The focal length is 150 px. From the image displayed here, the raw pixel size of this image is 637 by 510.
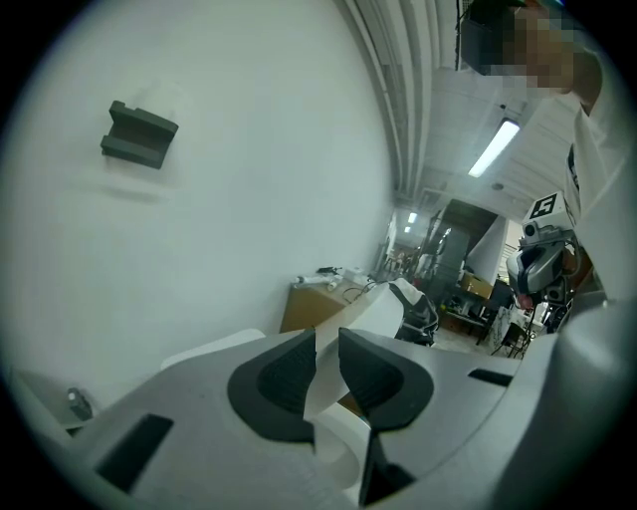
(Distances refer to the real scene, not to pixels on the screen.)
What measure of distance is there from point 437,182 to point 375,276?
2.524 meters

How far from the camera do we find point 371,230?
231.1cm

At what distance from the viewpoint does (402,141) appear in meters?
1.653

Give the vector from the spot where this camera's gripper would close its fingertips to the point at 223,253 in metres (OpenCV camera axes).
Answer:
(-0.370, -0.062, 0.378)

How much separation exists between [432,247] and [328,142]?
13.196 feet

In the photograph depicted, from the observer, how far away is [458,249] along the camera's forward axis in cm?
256.9

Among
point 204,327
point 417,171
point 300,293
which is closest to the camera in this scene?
point 204,327

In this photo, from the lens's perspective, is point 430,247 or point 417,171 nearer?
point 417,171

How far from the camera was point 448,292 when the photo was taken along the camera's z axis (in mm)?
2580

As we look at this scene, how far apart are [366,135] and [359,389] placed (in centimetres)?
164.2

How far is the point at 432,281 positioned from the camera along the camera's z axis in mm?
2834

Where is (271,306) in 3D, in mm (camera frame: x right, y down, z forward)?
(-300, 290, 816)

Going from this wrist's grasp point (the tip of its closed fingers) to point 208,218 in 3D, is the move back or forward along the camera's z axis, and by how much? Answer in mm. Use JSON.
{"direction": "forward", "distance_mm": 295}

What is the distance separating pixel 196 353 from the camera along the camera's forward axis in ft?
1.140

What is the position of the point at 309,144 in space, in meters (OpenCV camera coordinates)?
(-0.072, -0.554, 0.651)

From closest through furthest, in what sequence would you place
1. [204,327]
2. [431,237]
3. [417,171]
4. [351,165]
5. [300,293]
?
1. [204,327]
2. [300,293]
3. [351,165]
4. [417,171]
5. [431,237]

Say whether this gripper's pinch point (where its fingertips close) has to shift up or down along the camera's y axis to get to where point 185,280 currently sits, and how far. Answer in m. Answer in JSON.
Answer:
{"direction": "down", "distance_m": 0.027}

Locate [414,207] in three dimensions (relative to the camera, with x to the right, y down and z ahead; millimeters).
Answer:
(2578, -1367, 3795)

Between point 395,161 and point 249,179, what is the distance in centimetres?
254.8

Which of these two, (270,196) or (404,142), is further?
(404,142)

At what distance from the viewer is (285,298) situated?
36.07 inches

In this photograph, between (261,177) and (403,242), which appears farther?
(403,242)

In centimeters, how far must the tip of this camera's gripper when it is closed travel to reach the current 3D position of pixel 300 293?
81.0

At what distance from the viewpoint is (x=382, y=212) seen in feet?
8.640

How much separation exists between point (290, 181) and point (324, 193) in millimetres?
322

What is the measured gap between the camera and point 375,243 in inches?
117.37

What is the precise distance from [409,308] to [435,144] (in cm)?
252.8
